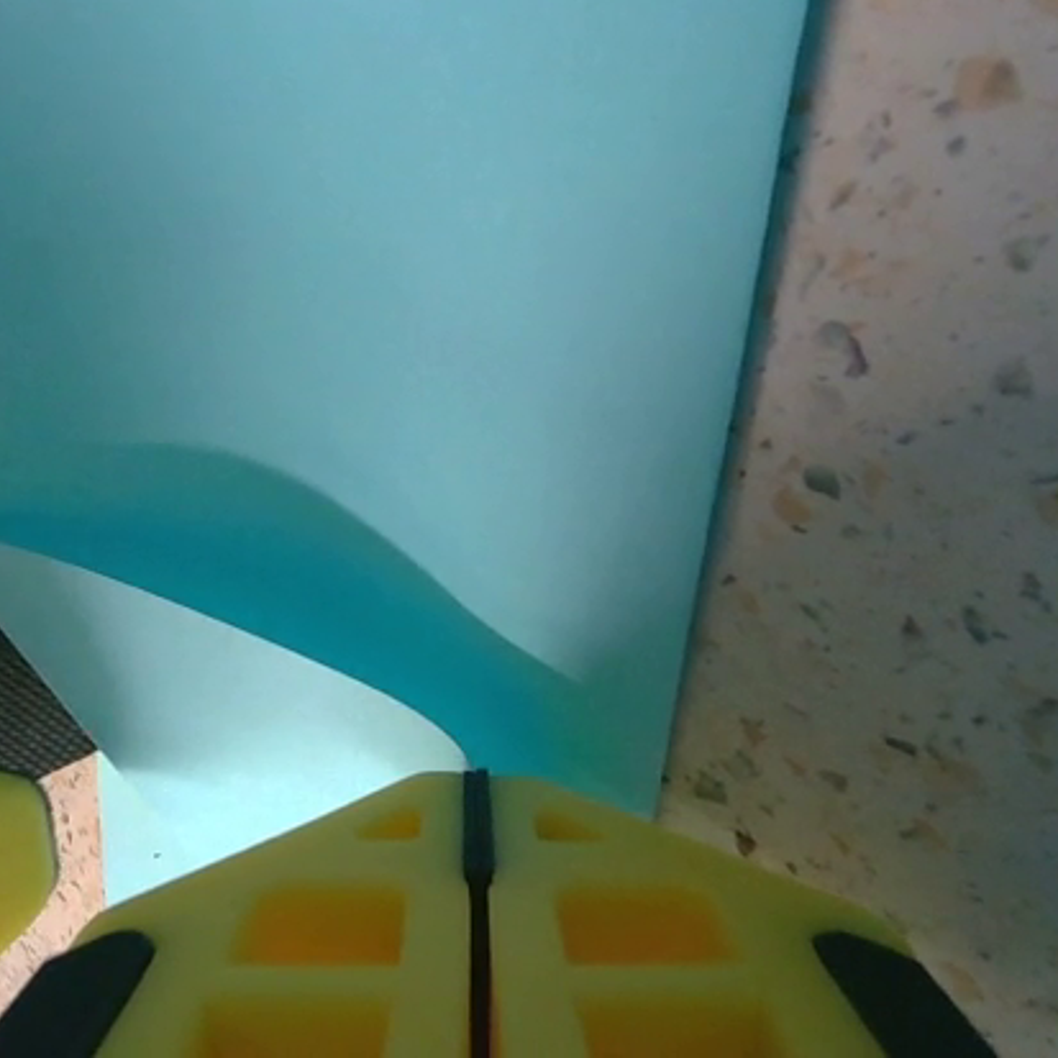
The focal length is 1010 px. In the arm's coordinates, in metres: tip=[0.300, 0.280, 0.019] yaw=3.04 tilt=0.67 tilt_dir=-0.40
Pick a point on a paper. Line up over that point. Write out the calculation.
Paper: pixel (377, 134)
Spot straight below the gripper: (539, 775)
Gap right in the picture ≈ -0.018 m
Gap up in the picture ≈ 0.062 m
Picture right, in the arm's axes = (cos(yaw), sin(yaw)) = (cos(3.04), sin(3.04)) = (-0.995, 0.101)
Picture up, in the arm's axes = (-sin(yaw), cos(yaw)) = (-0.101, -0.995)
Move = gap right · picture right + gap up · picture up = -0.018 · (-0.995, 0.101) + 0.062 · (-0.101, -0.995) = (0.012, -0.064) m
Target = tip + move = (0.300, 0.280) + (0.012, -0.064) = (0.312, 0.216) m
Length of the move = √(0.012² + (-0.064)²) = 0.065 m
Lined up before moving (within 0.02 m)? 0.065 ≥ 0.02, so no
